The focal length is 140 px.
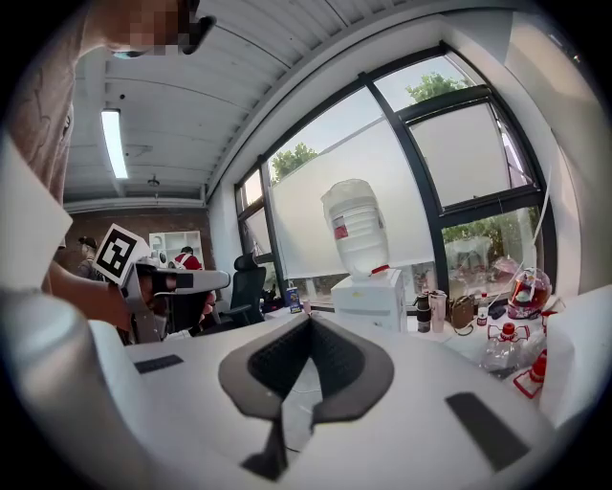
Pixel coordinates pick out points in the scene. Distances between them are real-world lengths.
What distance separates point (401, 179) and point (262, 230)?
189.3cm

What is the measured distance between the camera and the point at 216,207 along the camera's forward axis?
8.282ft

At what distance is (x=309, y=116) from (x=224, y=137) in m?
1.26

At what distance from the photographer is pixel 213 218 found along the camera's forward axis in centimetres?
268.9

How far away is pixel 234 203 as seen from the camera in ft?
8.01

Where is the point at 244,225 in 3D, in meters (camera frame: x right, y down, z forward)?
(-1.179, -0.286, 2.453)

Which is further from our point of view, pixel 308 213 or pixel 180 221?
pixel 180 221

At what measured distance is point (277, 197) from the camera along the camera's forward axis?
1.84 metres

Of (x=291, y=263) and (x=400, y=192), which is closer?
(x=400, y=192)

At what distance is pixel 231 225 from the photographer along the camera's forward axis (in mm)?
2343

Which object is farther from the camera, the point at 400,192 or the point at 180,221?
the point at 180,221

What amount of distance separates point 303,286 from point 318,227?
74.9cm

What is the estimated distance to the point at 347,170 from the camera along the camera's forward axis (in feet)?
3.97

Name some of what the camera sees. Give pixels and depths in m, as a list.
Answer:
- dispenser [372, 300]: 0.543 m

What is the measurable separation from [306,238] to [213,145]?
6.598 ft

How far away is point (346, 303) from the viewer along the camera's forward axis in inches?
24.51

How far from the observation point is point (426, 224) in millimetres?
867

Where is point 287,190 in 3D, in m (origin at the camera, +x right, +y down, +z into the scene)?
(-0.282, -0.623, 1.722)
